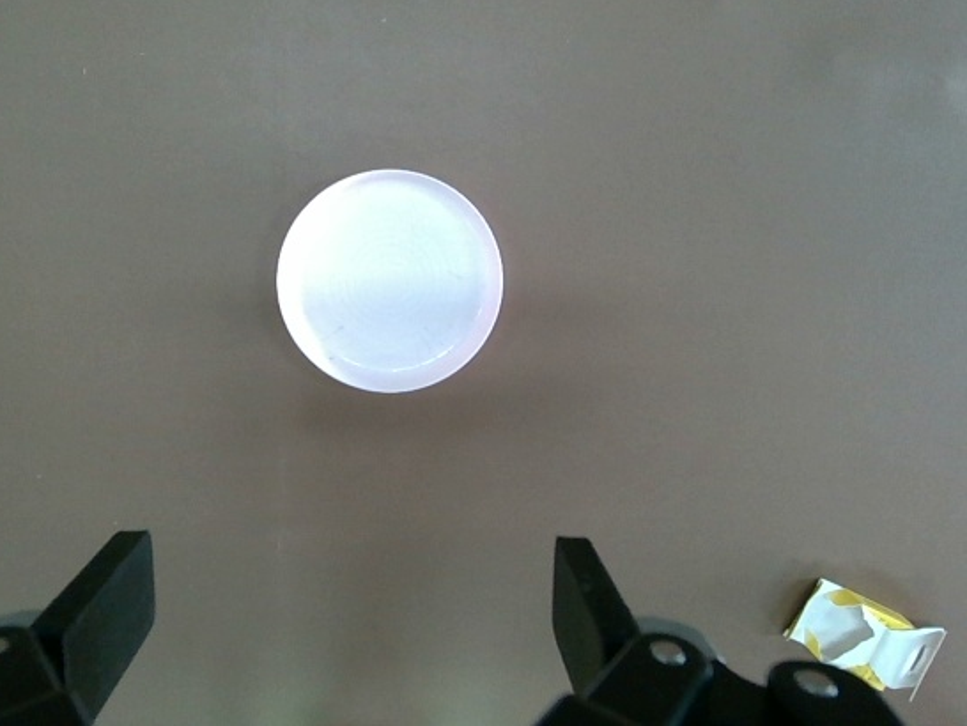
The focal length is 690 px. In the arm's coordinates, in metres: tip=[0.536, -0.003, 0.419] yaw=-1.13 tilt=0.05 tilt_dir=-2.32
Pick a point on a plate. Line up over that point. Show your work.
Plate: pixel (390, 266)
Spot straight below the gripper: (377, 295)
Error right in the picture: about 0.010 m
Error up in the picture: about 0.024 m
Picture right, in the arm's axes = (cos(yaw), sin(yaw)) = (cos(-1.13), sin(-1.13)) = (0.427, -0.904)
Picture up, in the arm's axes = (-sin(yaw), cos(yaw)) = (0.904, 0.427)
Move = error right * picture right + error up * picture up = 0.010 * (0.427, -0.904) + 0.024 * (0.904, 0.427) = (0.026, 0.001) m
Target = tip + move = (0.536, -0.003) + (0.026, 0.001) = (0.562, -0.002) m
Distance to move = sqrt(0.026^2 + 0.001^2) = 0.026 m
Lined up already (within 0.02 m)? 0.026 >= 0.02, so no
